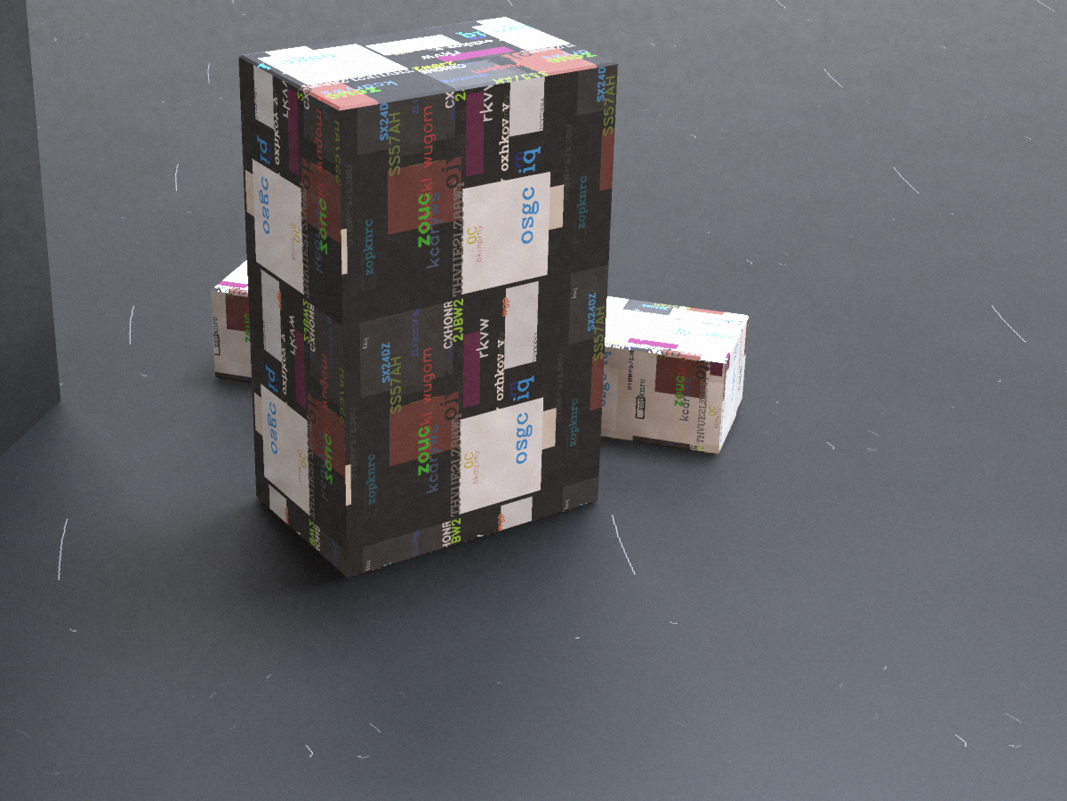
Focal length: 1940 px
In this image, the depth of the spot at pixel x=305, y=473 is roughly 647 millimeters.
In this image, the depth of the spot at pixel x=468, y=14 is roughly 1303 millimeters.
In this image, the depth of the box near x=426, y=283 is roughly 612 millimeters.
